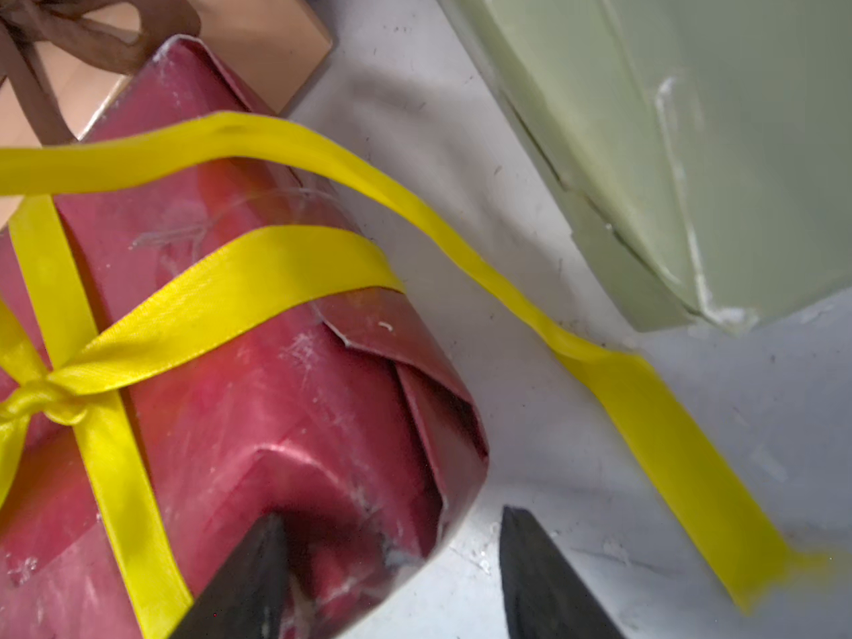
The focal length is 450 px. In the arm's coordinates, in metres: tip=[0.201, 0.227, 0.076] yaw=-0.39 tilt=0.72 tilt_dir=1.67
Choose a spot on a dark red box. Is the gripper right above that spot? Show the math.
Dark red box: pixel (311, 402)
Going straight down, the gripper lands at: (391, 538)
Offset right in the picture ≈ -0.012 m
Offset up in the picture ≈ 0.026 m
Picture right, in the arm's axes = (cos(yaw), sin(yaw)) = (cos(-0.39), sin(-0.39)) = (0.925, -0.380)
Picture up, in the arm's axes = (-sin(yaw), cos(yaw)) = (0.380, 0.925)
Move = offset right · picture right + offset up · picture up = -0.012 · (0.925, -0.380) + 0.026 · (0.380, 0.925) = (-0.001, 0.029) m
New position = tip + move = (0.201, 0.227) + (-0.001, 0.029) = (0.200, 0.256) m
Length of the move = √((-0.001)² + 0.029²) = 0.029 m
Lined up (within 0.02 m)? 0.029 ≥ 0.02, so no
